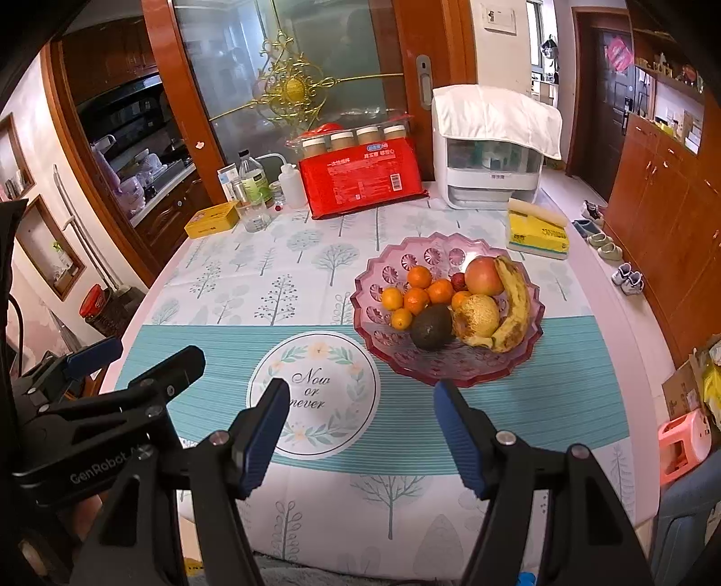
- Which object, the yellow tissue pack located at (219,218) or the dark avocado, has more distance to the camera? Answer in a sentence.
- Out of the yellow tissue pack located at (219,218) and the dark avocado, the one further from the camera is the yellow tissue pack.
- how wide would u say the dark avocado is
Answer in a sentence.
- The estimated width of the dark avocado is 5.7 cm.
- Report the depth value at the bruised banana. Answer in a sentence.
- The camera sees the bruised banana at a depth of 30.6 cm.
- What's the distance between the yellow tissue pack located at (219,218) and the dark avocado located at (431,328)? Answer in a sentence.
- The yellow tissue pack located at (219,218) and the dark avocado located at (431,328) sit about 68.8 cm from each other.
